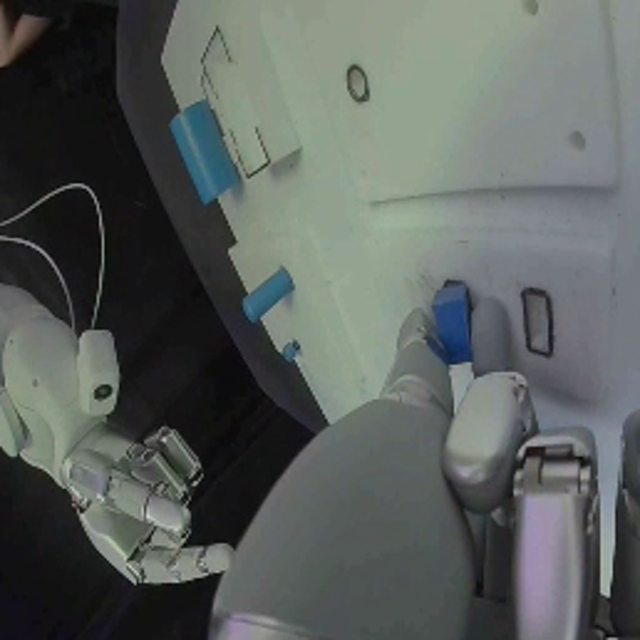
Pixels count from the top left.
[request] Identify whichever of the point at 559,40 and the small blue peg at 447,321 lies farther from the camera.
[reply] The small blue peg at 447,321 is more distant.
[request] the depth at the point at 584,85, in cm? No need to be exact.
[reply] Looks like 6 cm.
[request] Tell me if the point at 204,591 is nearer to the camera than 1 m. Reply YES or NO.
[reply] YES
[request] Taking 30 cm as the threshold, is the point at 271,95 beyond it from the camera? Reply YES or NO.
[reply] NO
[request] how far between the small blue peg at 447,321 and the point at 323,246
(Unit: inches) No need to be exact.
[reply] approx 4 in
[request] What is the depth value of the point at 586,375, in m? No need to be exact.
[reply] 0.10 m.
